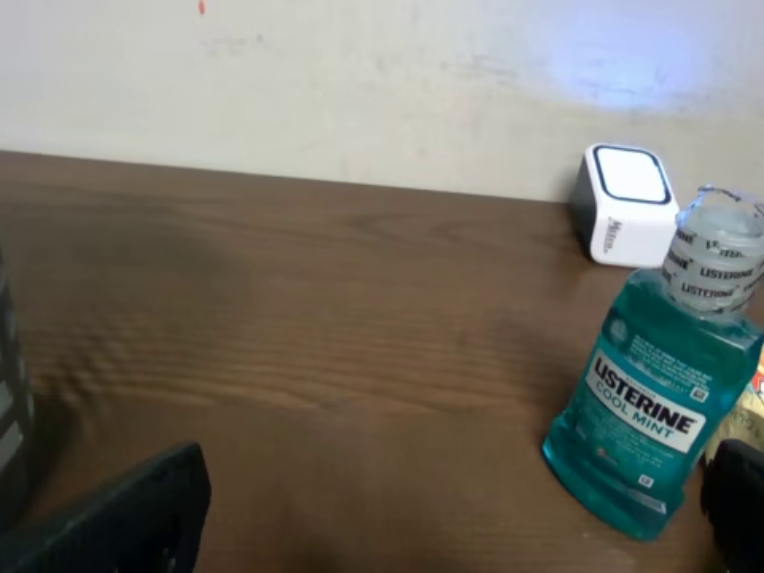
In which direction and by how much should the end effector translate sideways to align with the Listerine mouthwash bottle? Looks like 3.7 inches to the right.
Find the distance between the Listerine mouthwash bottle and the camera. About 8.7 inches from the camera.
